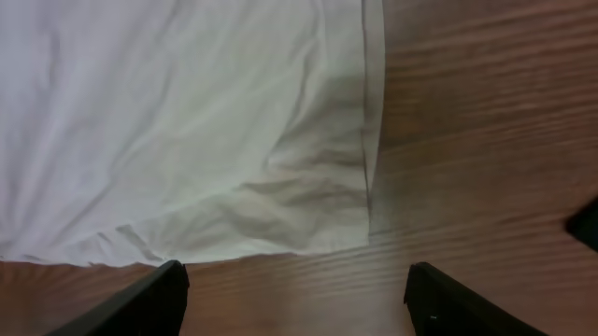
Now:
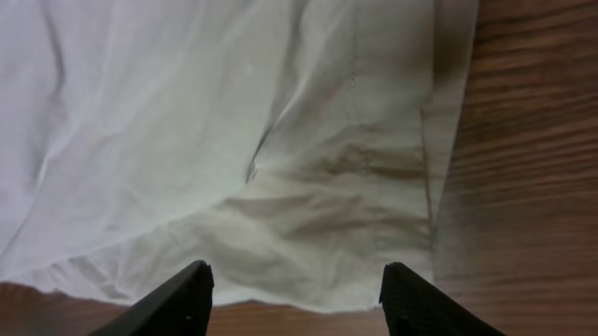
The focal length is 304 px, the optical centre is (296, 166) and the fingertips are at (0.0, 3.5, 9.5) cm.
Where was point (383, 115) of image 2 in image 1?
[342, 132]
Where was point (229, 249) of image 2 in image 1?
[243, 217]
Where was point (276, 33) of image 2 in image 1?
[289, 87]
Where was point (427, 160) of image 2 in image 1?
[365, 157]
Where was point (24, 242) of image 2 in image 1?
[97, 211]
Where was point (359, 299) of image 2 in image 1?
[326, 242]
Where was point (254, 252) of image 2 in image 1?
[260, 218]
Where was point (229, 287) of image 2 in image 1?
[245, 239]
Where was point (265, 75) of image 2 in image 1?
[281, 108]
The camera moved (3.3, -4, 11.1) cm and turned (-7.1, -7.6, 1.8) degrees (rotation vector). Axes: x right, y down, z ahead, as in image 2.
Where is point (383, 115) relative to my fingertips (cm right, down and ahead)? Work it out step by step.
Same point in image 1: (342, 132)
Lens distortion: small
With the camera's turn undone = (342, 132) rotated by (7.1, 7.6, -1.8) degrees = (384, 89)
Disparity in y = 89 - 115 = -26 px
Pixels from centre = 89 - 166 = -77 px
Depth = (focal length * move down - pixels from centre * move ahead) / disparity = (304 * (-4) - (-77) * 11.1) / (-26) = (-1216 - (-854.7)) / (-26) = -361.3 / (-26) = 13.9 cm
Right of the camera = (x - centre x) * depth / focal length = (383 - 296) * 13.9 / 304 = 4.0 cm
Down from the camera = (y - centre y) * depth / focal length = (115 - 166) * 13.9 / 304 = -2.3 cm
From the fingertips = (right, down, depth) - fingertips = (4.0, -2.3, 13.9) - (0.0, 3.5, 9.5) = (4.0, -5.8, 4.4) cm
Would the fingertips close on that exact spot? no
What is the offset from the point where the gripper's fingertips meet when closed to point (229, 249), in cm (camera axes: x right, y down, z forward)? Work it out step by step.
Same point in image 1: (243, 217)
Lens distortion: small
With the camera's turn undone = (243, 217) rotated by (7.1, 7.6, -1.8) degrees = (285, 179)
Disparity in y = 179 - 249 = -70 px
Pixels from centre = 179 - 166 = 13 px
Depth = (focal length * move down - pixels from centre * move ahead) / disparity = (304 * (-4) - 13 * 11.1) / (-70) = (-1216 - 144.3) / (-70) = -1360.3 / (-70) = 19.4 cm
Right of the camera = (x - centre x) * depth / focal length = (229 - 296) * 19.4 / 304 = -4.3 cm
Down from the camera = (y - centre y) * depth / focal length = (249 - 166) * 19.4 / 304 = 5.3 cm
From the fingertips = (right, down, depth) - fingertips = (-4.3, 5.3, 19.4) - (0.0, 3.5, 9.5) = (-4.3, 1.8, 9.9) cm
Would the fingertips close on that exact spot? no
